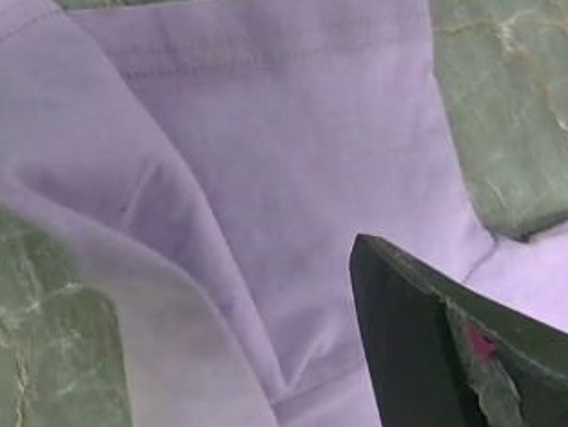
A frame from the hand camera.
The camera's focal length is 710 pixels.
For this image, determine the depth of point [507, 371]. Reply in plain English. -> Approximately 0.088 meters.
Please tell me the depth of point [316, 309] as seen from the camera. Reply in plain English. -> Maybe 0.227 meters.
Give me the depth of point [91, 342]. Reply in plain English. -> Depth: 0.207 meters.
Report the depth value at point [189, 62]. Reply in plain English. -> Around 0.201 meters.
